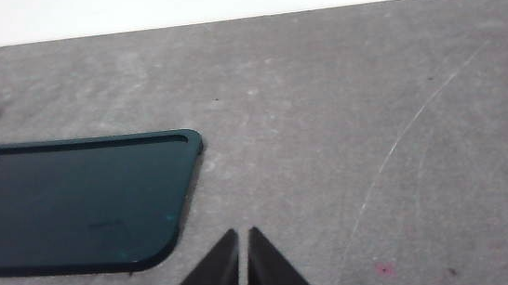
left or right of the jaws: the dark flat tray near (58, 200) left
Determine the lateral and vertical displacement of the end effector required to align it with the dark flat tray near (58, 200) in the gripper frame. left: 15.0 centimetres, down: 9.8 centimetres
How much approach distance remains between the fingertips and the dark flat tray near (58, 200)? around 20.1 centimetres
